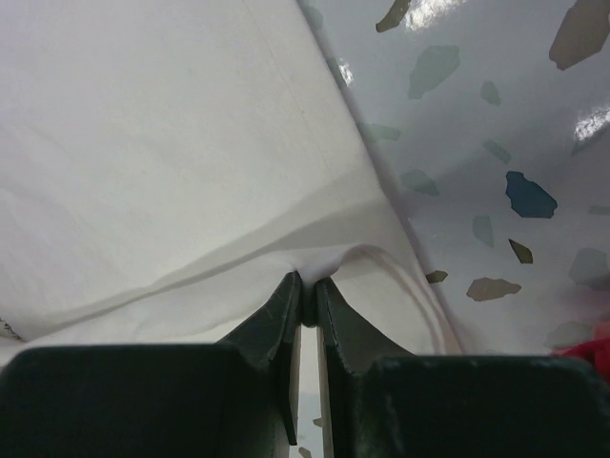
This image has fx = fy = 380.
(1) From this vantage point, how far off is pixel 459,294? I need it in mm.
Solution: Around 164 millimeters.
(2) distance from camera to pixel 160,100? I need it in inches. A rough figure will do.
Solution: Depth: 7 inches.
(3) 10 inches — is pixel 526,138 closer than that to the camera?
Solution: yes
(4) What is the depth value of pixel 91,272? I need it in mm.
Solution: It's about 302 millimeters away.
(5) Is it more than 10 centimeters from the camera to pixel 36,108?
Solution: yes
